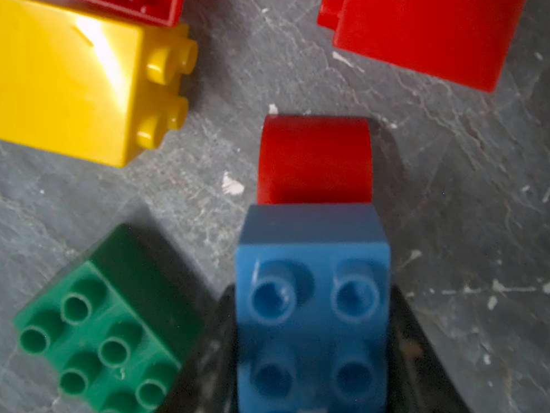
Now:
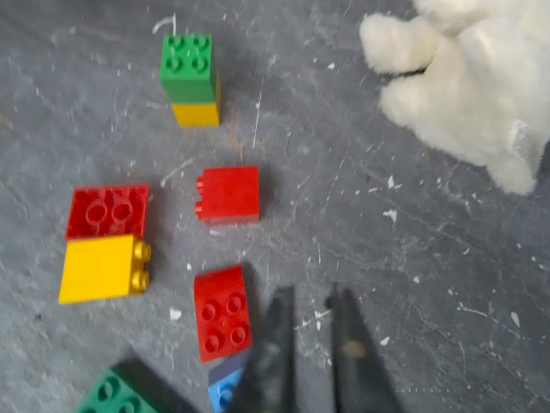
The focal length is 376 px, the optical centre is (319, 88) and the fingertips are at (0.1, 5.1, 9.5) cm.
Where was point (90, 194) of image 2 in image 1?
out of view
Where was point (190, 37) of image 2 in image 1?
out of view
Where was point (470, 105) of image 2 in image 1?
out of view
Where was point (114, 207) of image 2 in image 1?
out of view
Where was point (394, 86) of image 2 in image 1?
out of view
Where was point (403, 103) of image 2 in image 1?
out of view
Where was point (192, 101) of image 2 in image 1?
out of view
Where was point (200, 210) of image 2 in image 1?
[334, 12]
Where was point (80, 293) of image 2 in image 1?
[7, 131]
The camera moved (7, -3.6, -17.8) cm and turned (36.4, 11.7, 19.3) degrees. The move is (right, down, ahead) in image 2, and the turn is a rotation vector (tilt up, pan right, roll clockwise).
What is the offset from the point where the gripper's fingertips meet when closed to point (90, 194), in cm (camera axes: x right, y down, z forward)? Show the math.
Match in image 1: out of view, so can't triangulate
Estimated depth ≈ 25.5 cm
Right of the camera ≈ -15.5 cm
Down from the camera ≈ 6.7 cm
Offset = (right, down, depth) − fingertips = (-15.5, 6.7, 25.5) − (0.1, 5.1, 9.5) = (-15.6, 1.6, 16.0) cm
Between the fingers? no
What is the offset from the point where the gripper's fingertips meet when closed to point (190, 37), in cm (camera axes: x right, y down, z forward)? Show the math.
Match in image 1: out of view, so can't triangulate
Estimated depth ≈ 25.5 cm
Right of the camera ≈ -8.7 cm
Down from the camera ≈ -3.2 cm
Offset = (right, down, depth) − fingertips = (-8.7, -3.2, 25.5) − (0.1, 5.1, 9.5) = (-8.8, -8.3, 16.0) cm
Between the fingers? no
